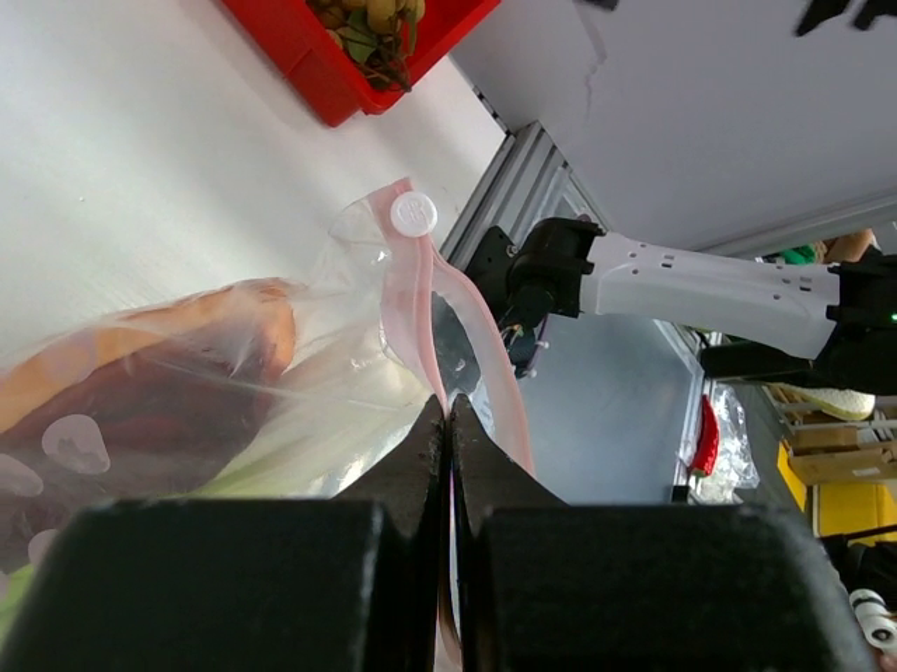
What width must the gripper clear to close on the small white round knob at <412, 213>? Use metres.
0.015 meters
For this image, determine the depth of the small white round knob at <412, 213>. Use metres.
0.174 meters
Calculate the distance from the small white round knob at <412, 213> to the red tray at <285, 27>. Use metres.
0.362 meters
